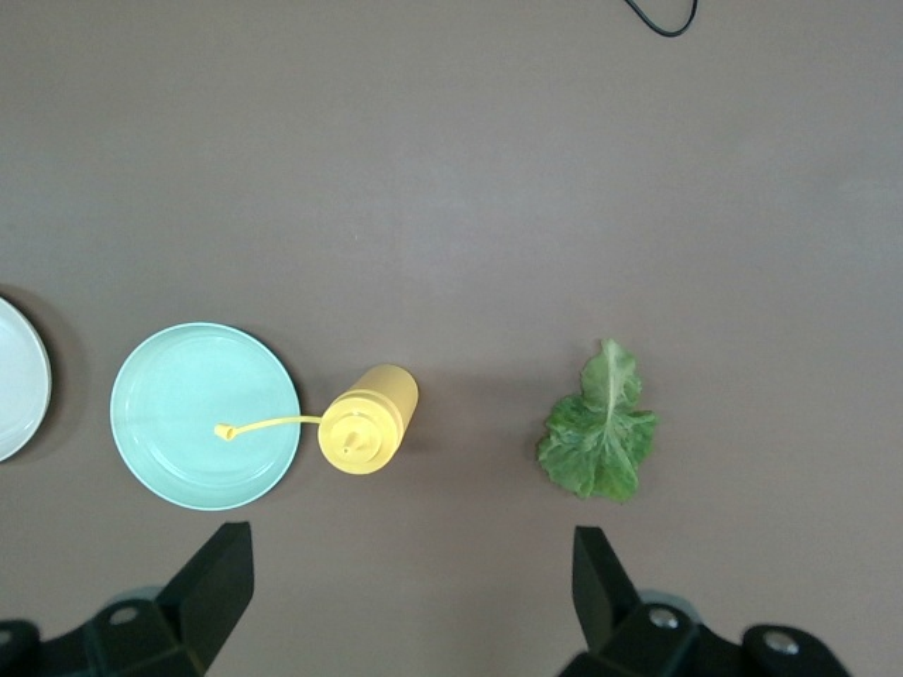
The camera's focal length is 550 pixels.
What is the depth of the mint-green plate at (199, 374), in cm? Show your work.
Real span ≈ 19.6 cm
Edges: (205, 323), (205, 509)
Apparent span = 509 - 323 = 186 px
Distance from the camera = focal length · real span / apparent span = 550 · 19.6 / 186 = 58.0 cm
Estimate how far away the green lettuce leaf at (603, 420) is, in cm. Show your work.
Real span ≈ 15.7 cm
Edges: (577, 494), (628, 354)
Apparent span = √((628 - 577)² + (494 - 354)²) = 149 px
Distance from the camera = focal length · real span / apparent span = 550 · 15.7 / 149 = 58.0 cm
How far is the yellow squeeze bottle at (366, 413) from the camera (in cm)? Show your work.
Real span ≈ 6.0 cm
Edges: (344, 392), (399, 446)
Apparent span = √((399 - 344)² + (446 - 392)²) = 77 px
Distance from the camera = focal length · real span / apparent span = 550 · 6.0 / 77 = 42.9 cm
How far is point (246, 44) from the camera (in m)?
0.544
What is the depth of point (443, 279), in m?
0.566
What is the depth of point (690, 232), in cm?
55.7
